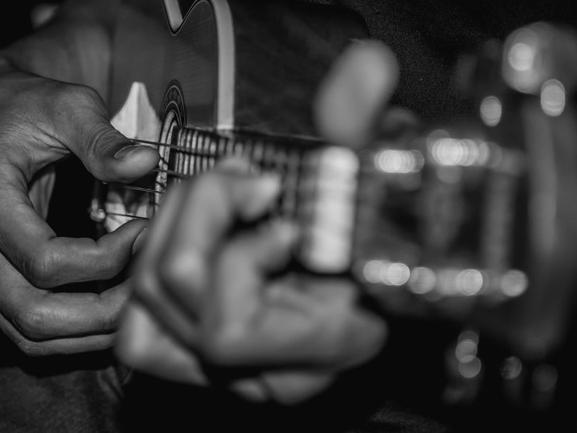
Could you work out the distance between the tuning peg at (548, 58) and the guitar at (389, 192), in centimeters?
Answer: 6.7 centimeters
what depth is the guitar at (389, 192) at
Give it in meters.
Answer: 0.282 meters
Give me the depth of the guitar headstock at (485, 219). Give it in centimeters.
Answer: 27.0 centimeters
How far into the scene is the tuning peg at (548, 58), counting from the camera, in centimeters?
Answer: 26.4 centimeters
